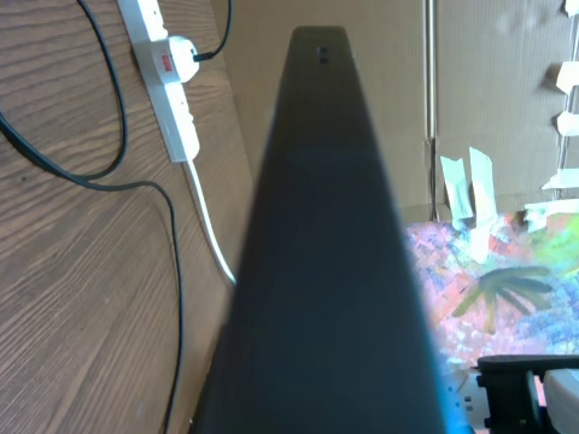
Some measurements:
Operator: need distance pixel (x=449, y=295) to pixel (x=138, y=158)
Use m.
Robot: 0.988 m
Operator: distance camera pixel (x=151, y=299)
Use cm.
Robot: 44.6 cm
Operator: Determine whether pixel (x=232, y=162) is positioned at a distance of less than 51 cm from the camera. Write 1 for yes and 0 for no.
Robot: 0
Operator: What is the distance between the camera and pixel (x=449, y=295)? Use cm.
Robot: 113.6 cm
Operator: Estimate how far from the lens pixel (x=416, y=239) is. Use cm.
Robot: 104.7 cm
